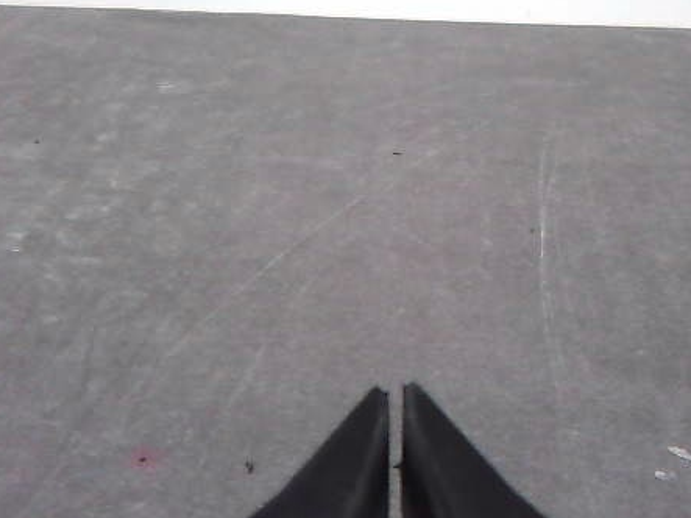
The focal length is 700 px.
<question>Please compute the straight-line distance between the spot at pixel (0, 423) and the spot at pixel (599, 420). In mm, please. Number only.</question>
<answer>222</answer>
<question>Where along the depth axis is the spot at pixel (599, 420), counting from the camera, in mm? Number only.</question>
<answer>267</answer>
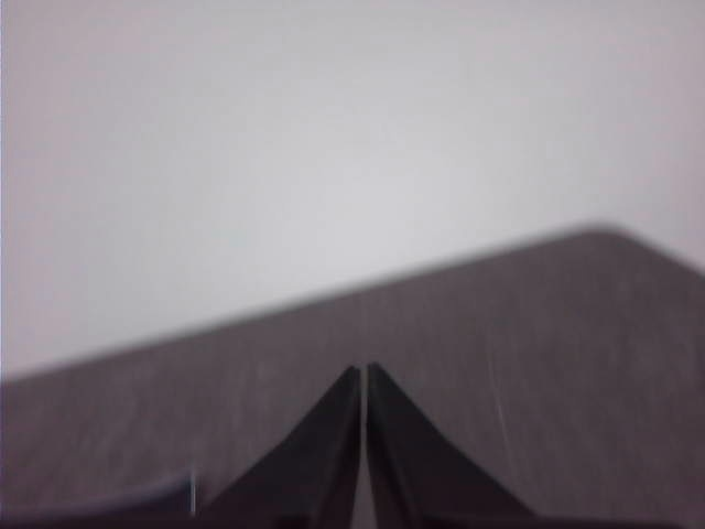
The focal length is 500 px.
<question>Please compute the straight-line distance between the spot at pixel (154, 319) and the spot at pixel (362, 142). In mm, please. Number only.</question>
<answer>432</answer>
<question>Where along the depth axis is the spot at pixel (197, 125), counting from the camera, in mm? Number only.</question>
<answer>678</answer>
